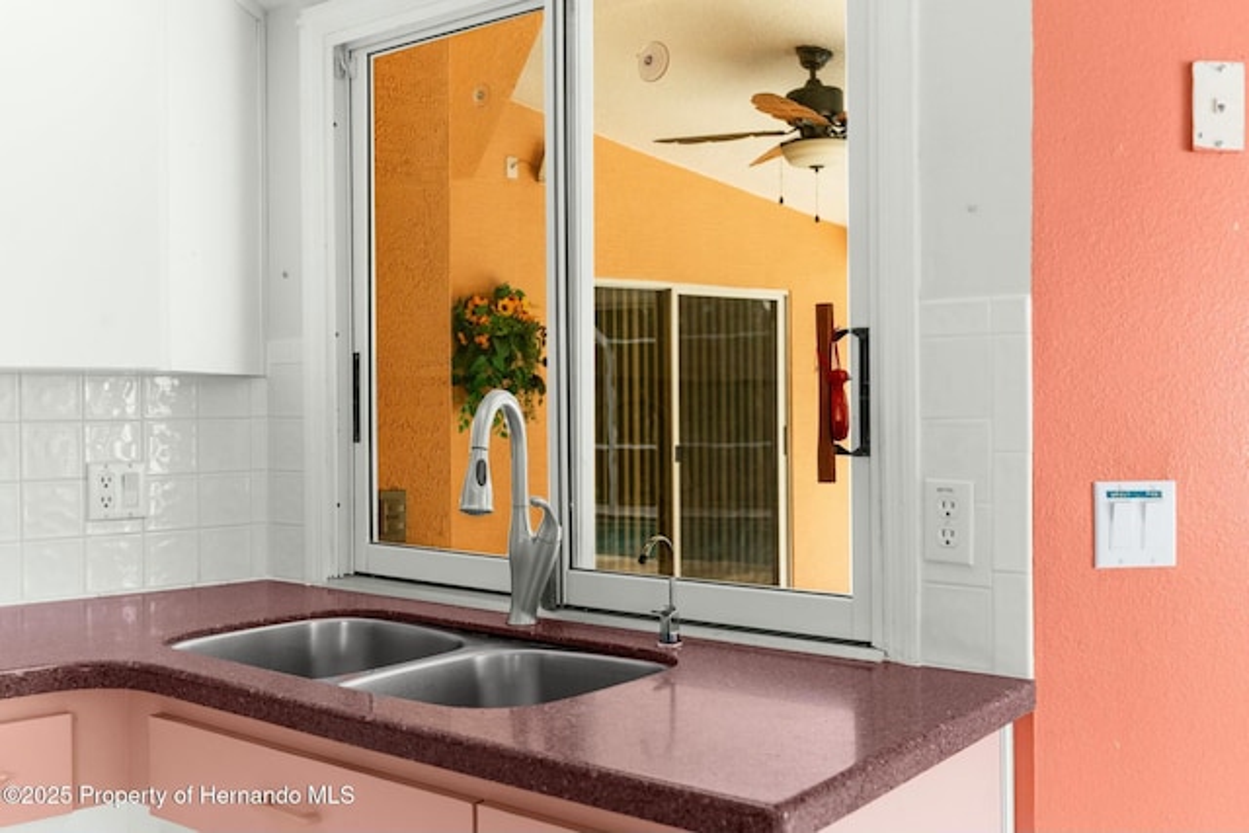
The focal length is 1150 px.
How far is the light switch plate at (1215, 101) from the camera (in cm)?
150.7
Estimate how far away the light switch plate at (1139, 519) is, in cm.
149.9
